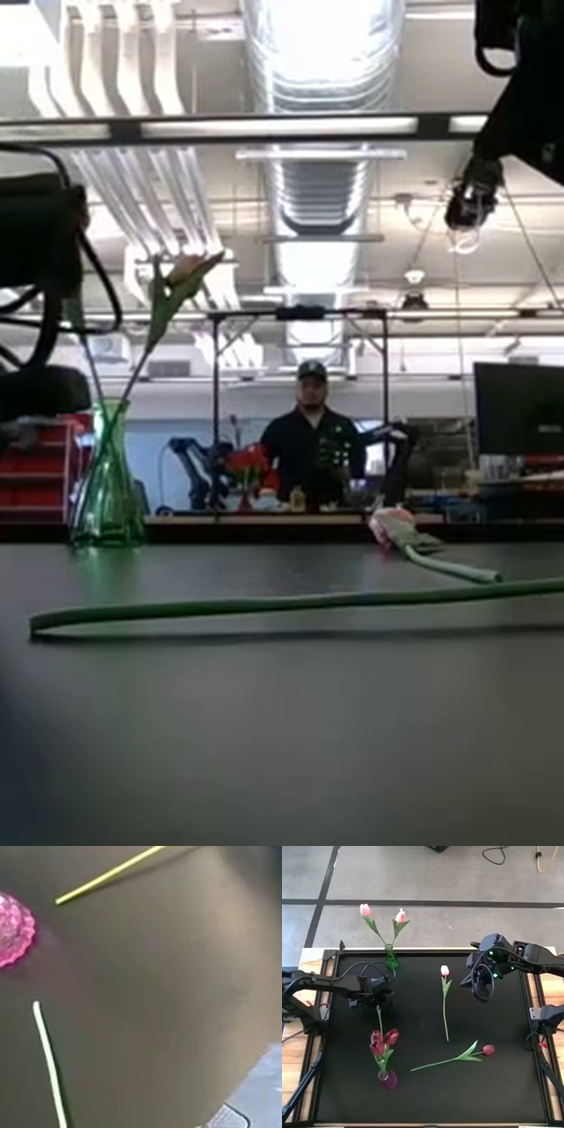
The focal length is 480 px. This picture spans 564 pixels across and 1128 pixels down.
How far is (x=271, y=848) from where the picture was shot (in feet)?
1.390

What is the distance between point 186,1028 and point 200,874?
14.9 cm

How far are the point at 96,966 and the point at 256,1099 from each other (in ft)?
1.284

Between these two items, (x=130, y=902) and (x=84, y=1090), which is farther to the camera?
(x=130, y=902)

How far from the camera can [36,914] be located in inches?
20.50

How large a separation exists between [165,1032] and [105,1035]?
56 millimetres

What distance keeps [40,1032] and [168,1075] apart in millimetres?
133

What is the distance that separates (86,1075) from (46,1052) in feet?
0.154

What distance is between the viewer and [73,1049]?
0.438m

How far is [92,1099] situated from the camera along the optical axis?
1.350 ft

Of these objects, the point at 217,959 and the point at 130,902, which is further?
the point at 130,902

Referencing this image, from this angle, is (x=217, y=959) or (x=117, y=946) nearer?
(x=217, y=959)

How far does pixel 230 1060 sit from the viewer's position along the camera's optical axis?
368 millimetres

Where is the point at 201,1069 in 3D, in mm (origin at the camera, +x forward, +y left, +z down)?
(377, -48, 65)

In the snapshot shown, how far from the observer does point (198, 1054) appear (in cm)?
38.3

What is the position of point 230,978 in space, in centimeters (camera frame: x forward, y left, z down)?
(39.4, -7.5, -0.7)

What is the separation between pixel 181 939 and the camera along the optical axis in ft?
1.413

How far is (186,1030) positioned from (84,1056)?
0.093 m

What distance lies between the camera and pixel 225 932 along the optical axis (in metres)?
0.413

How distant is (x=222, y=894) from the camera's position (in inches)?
16.88

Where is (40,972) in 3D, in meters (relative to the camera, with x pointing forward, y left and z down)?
(0.488, 0.091, -0.014)
